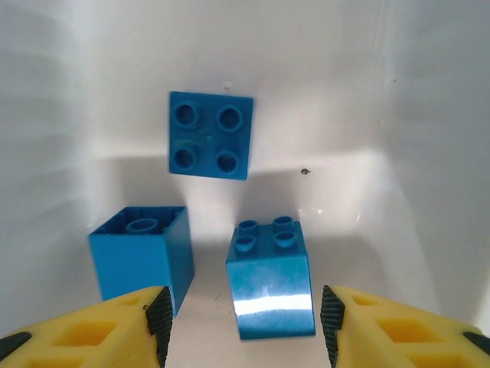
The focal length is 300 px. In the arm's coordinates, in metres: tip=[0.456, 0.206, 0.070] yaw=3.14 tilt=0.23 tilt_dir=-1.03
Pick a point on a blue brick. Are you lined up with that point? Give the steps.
Blue brick: pixel (271, 279)
Where the gripper would land: (253, 264)
Offset right in the picture: about 0.007 m
Offset up in the picture: about -0.007 m
Picture right, in the arm's axes = (cos(yaw), sin(yaw)) = (cos(3.14), sin(3.14)) = (-1.000, 0.002)
Picture up, in the arm's axes = (-sin(yaw), cos(yaw)) = (-0.002, -1.000)
Move = offset right * picture right + offset up * picture up = 0.007 * (-1.000, 0.002) + (-0.007) * (-0.002, -1.000) = (-0.007, 0.007) m
Goal = tip + move = (0.456, 0.206) + (-0.007, 0.007) = (0.449, 0.213) m
Distance to move = sqrt((-0.007)^2 + 0.007^2) = 0.010 m
Lined up (within 0.02 m)? 0.010 < 0.02, so yes
